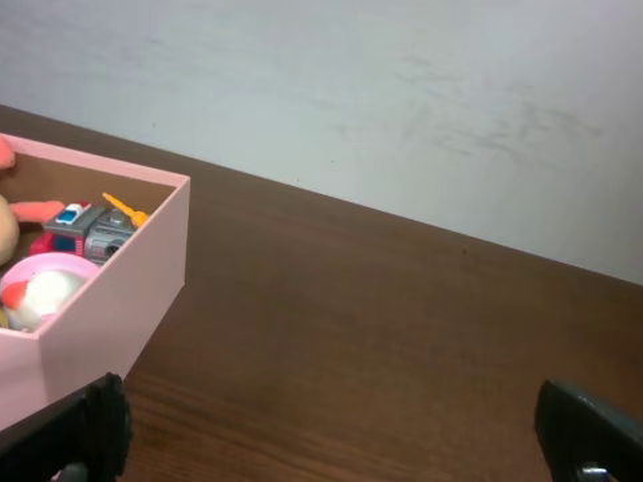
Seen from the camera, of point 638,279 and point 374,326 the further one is point 638,279.
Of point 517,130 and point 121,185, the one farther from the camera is point 517,130.
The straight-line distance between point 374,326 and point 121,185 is 24.5cm.
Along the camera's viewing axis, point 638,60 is 48.0cm out.
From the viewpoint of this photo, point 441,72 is 53.2cm away.
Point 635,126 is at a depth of 51.2cm.
